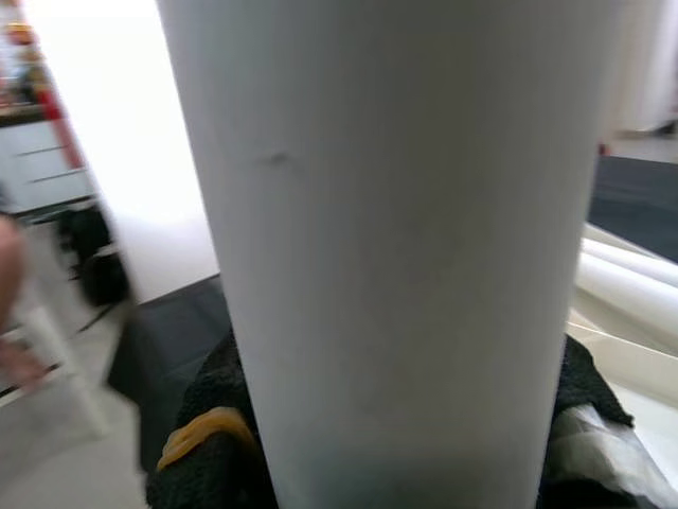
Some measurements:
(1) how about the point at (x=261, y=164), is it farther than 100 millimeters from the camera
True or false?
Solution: False
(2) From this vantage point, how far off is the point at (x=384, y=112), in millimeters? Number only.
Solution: 40
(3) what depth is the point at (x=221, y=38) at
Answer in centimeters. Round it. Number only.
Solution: 4
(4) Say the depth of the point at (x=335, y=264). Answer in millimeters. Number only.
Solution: 47
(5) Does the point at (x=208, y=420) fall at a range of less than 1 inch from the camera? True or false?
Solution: False
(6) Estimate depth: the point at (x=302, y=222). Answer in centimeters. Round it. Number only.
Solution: 5
